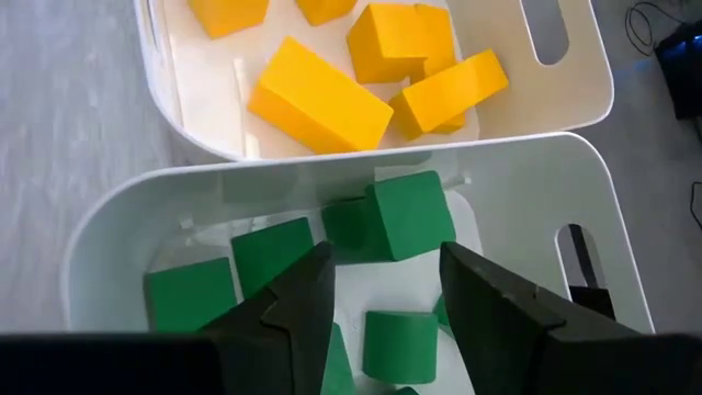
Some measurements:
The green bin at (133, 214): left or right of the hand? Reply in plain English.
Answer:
left
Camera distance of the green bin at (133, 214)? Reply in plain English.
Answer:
Looks like 10.0 cm.
